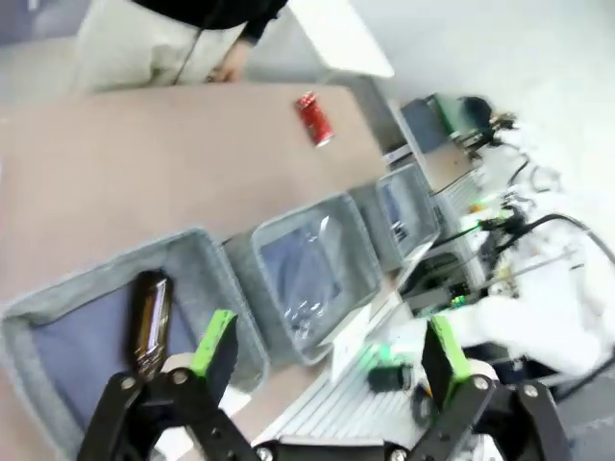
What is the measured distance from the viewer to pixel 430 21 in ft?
8.682

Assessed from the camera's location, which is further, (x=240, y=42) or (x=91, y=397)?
(x=240, y=42)

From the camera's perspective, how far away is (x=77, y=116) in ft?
1.444

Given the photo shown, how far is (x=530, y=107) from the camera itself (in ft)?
8.879

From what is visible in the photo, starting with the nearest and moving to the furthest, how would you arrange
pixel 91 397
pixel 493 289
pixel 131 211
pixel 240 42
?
pixel 91 397 → pixel 131 211 → pixel 240 42 → pixel 493 289

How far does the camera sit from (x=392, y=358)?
980 millimetres

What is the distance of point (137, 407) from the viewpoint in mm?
86

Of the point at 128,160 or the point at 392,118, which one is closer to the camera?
the point at 128,160

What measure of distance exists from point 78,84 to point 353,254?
696mm

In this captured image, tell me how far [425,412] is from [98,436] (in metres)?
1.185

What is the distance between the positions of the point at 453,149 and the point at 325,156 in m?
1.850

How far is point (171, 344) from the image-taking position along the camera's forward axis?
444 millimetres

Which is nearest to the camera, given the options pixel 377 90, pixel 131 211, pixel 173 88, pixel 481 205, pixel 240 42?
pixel 131 211

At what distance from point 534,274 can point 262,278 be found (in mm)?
2210

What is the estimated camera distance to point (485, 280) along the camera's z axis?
75.47 inches

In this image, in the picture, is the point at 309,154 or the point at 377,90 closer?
the point at 309,154

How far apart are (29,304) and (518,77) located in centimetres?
367.5

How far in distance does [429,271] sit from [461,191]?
0.698 meters

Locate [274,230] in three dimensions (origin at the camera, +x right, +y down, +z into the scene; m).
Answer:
(-0.059, -0.010, 0.617)

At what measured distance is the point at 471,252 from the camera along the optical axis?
6.184ft

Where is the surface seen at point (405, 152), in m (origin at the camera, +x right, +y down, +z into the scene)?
(0.566, -0.483, 1.928)

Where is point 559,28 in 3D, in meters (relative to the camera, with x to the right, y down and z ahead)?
(2.377, -1.953, 2.219)

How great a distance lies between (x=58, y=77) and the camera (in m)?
1.070
